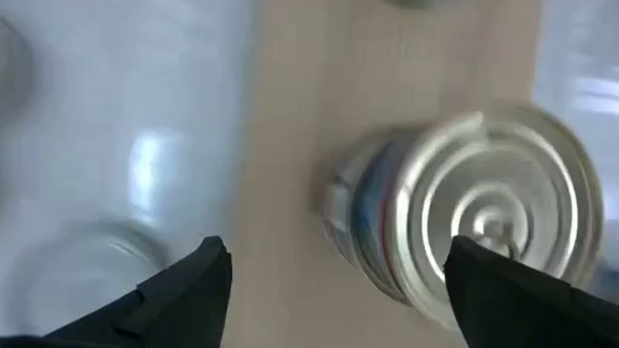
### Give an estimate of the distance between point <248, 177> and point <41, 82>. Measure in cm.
14.9 cm

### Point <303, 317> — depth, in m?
0.253 m

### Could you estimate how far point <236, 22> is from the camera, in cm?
28.4 cm

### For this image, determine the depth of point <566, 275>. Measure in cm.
14.5 cm

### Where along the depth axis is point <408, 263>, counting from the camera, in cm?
13.3 cm

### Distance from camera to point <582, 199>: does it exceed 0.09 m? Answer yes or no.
yes

